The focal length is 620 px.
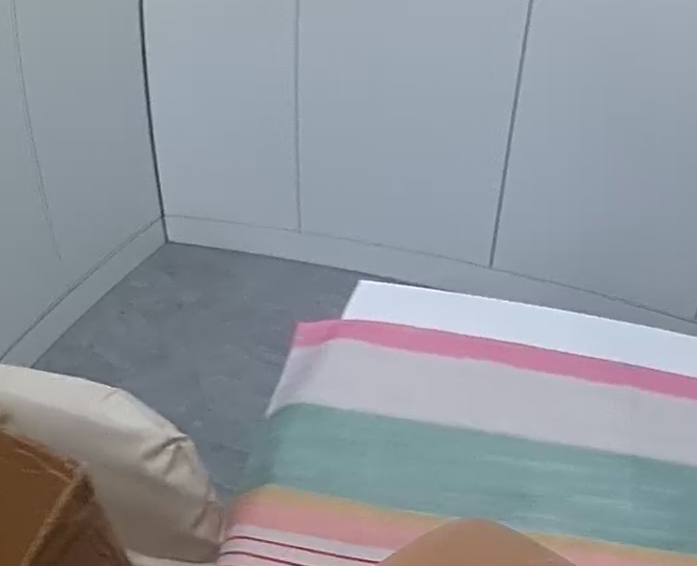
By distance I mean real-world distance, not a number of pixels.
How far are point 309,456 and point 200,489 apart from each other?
82mm

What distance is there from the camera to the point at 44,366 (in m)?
1.269

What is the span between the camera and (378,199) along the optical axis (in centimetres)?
138.3

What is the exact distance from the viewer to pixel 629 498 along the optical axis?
37.8cm

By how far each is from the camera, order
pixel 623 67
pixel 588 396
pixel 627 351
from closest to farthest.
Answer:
pixel 588 396 → pixel 627 351 → pixel 623 67

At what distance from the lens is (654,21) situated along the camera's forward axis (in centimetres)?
94.9

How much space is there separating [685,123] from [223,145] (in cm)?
101.6

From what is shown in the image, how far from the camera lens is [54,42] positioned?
114.5cm

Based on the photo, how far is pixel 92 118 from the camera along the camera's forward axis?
1.320 meters

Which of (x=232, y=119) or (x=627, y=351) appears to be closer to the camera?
(x=627, y=351)

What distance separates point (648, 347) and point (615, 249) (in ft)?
2.425

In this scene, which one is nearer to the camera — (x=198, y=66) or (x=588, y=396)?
(x=588, y=396)

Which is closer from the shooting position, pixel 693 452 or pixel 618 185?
pixel 693 452

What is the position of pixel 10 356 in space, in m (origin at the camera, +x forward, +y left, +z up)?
(1.212, 0.752, -0.106)

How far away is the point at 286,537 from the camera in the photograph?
36.6 cm

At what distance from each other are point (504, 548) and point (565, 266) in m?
1.249

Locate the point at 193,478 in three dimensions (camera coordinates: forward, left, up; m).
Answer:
(0.388, 0.107, -0.124)

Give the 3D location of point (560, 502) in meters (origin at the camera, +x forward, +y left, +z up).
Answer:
(0.380, -0.143, -0.147)

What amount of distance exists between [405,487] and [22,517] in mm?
249

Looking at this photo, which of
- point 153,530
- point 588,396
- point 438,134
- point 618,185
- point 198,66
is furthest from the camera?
point 198,66

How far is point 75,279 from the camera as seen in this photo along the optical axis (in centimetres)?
138.3

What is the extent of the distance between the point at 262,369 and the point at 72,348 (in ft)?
1.579

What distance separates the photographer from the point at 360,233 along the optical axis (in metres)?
1.448
